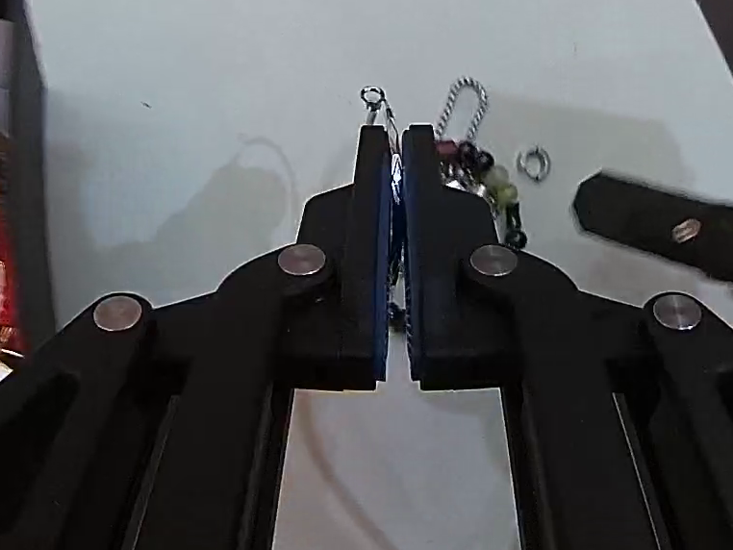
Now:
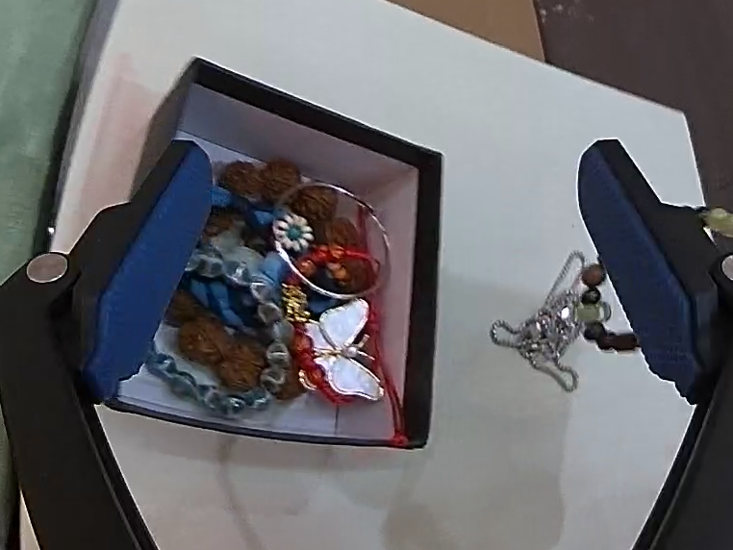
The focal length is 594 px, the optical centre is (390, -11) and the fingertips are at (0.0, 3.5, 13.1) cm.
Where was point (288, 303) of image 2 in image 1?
out of view
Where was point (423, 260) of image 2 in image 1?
[27, 168]
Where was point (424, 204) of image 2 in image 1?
[18, 74]
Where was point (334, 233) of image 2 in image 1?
out of view
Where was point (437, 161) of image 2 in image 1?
out of view
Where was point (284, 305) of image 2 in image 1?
out of view
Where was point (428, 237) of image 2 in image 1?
[28, 129]
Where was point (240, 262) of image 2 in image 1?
out of view
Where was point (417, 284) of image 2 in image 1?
[12, 219]
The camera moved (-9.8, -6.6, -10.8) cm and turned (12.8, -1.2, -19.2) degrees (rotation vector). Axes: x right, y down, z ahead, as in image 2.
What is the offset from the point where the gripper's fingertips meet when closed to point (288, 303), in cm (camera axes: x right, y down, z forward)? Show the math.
In image 1: out of view, so can't triangulate
Depth ≈ 18.3 cm
Right of the camera ≈ -3.6 cm
Down from the camera ≈ 10.9 cm
From the fingertips = (right, down, depth) − fingertips = (-3.6, 10.9, 18.3) − (0.0, 3.5, 13.1) = (-3.6, 7.4, 5.2) cm
Between the fingers? no
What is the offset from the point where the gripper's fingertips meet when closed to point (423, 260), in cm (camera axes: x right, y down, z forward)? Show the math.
In image 1: (27, 168)
Lens distortion: too large to triangulate
Depth ≈ 19.7 cm
Right of the camera ≈ 1.2 cm
Down from the camera ≈ 9.7 cm
From the fingertips = (right, down, depth) − fingertips = (1.2, 9.7, 19.7) − (0.0, 3.5, 13.1) = (1.2, 6.2, 6.6) cm
Between the fingers? no
